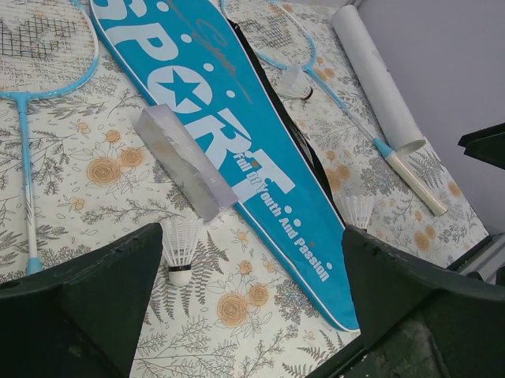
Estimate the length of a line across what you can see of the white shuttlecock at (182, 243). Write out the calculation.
Actual span ≈ 7.9 cm
Edge pixels: (182, 219), (182, 286)
Span in the image = 286 - 219 = 67 px
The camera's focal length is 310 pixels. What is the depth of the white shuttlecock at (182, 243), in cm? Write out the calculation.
Distance from the camera = focal length * actual span / span in the image = 310 * 7.9 / 67 = 36.6 cm
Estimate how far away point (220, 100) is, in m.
0.507
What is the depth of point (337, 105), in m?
0.656
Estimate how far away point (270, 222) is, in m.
0.441
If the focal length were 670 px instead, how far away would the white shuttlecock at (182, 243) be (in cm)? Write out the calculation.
Distance from the camera = focal length * actual span / span in the image = 670 * 7.9 / 67 = 79.0 cm
